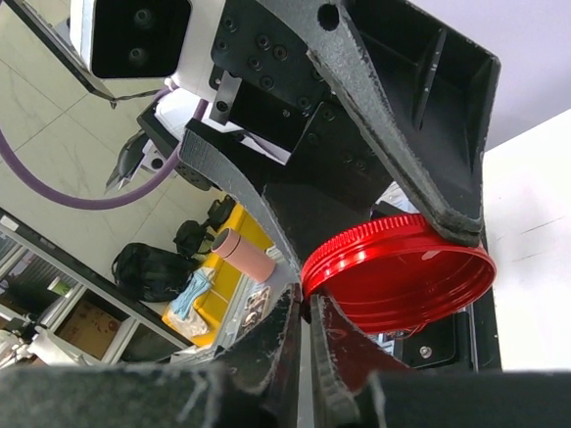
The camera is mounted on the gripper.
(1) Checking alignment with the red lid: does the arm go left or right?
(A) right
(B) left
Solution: A
